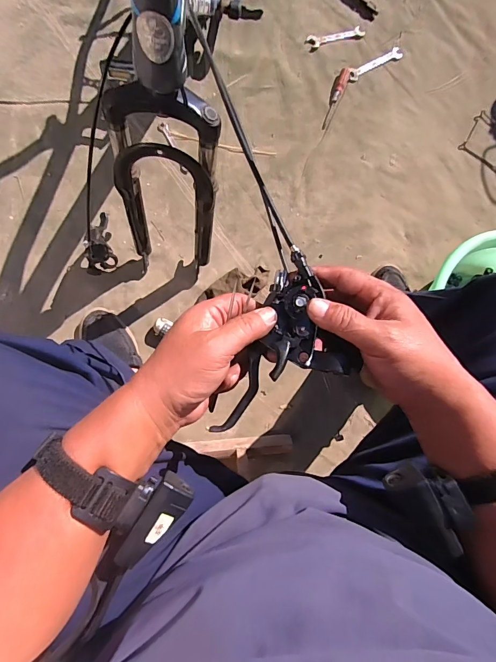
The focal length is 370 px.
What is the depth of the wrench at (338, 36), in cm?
87.7
